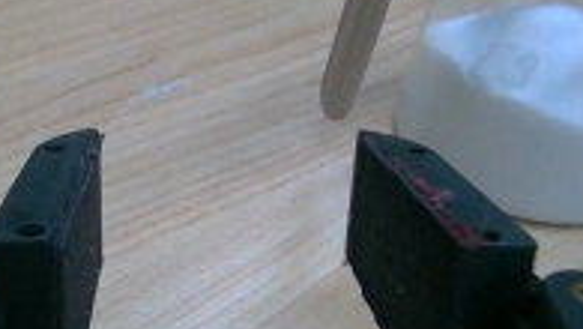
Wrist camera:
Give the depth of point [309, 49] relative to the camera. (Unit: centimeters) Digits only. 27
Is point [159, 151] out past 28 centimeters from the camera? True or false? False
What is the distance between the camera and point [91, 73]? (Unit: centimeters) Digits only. 24
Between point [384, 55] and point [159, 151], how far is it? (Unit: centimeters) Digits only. 11
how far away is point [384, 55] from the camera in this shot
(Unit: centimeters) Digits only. 28
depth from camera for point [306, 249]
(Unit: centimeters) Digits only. 19
